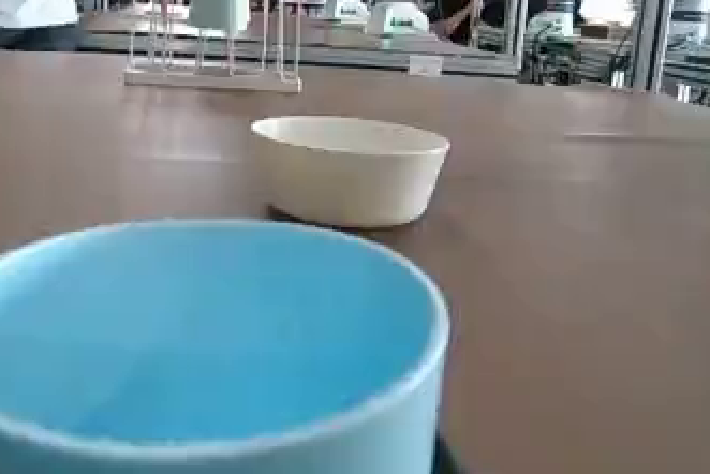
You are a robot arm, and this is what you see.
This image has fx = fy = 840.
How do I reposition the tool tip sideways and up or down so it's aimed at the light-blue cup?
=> 5 mm left / 4 mm up
